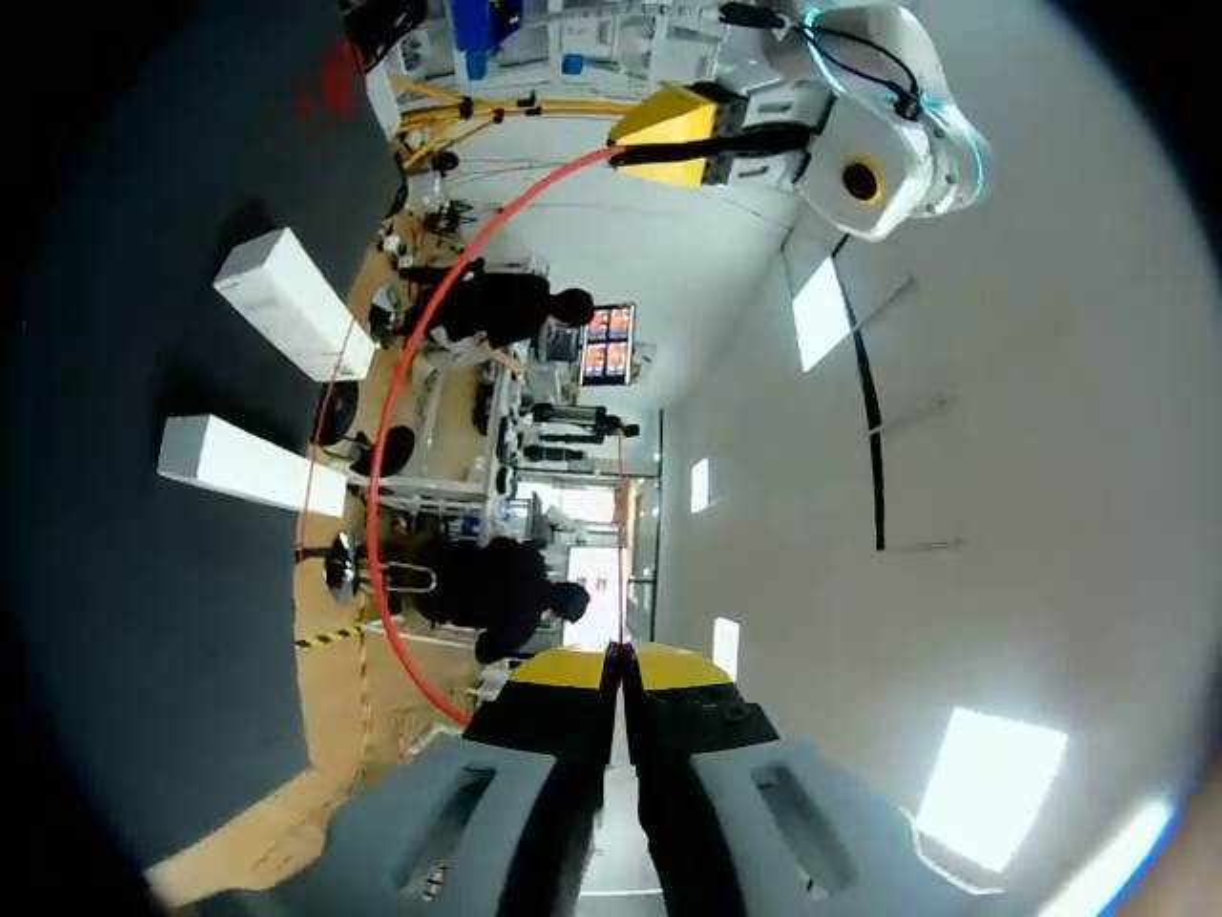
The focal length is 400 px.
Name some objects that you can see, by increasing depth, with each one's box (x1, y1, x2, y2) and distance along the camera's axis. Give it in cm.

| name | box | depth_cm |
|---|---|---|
| black office chair | [311, 380, 359, 447] | 102.3 |
| black office chair | [349, 426, 416, 478] | 116.1 |
| metal stool | [298, 533, 437, 604] | 161.7 |
| wall-mounted monitor | [582, 304, 634, 386] | 263.6 |

